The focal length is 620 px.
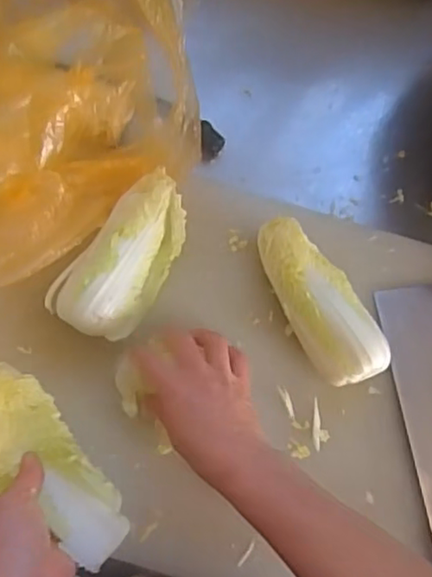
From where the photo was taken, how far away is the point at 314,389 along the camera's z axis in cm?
56.6

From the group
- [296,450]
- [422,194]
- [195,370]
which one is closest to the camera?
[195,370]

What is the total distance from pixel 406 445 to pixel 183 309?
23.0cm

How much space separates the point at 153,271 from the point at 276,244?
0.111m

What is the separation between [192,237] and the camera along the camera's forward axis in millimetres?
582

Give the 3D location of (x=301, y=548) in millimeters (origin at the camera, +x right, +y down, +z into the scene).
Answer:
(53, 161, 392)

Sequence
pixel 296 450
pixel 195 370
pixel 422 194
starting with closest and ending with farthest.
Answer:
1. pixel 195 370
2. pixel 296 450
3. pixel 422 194

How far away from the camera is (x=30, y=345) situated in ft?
1.776

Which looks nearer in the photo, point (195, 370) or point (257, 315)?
point (195, 370)

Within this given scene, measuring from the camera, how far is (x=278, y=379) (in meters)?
0.564

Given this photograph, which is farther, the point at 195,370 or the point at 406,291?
the point at 406,291

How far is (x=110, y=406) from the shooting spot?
0.540 meters

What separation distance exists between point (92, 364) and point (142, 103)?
0.242m

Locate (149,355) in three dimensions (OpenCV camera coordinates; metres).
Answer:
(-0.056, 0.056, 0.518)

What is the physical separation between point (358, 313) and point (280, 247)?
0.087 m

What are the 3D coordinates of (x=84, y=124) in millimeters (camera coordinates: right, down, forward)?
(-116, -144, 540)

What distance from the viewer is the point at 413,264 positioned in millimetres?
598

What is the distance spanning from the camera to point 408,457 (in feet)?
1.833

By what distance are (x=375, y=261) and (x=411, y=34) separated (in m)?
0.324

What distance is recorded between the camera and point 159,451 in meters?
0.532

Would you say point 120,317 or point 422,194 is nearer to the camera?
point 120,317

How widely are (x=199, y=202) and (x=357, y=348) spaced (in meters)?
0.196

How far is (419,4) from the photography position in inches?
28.62
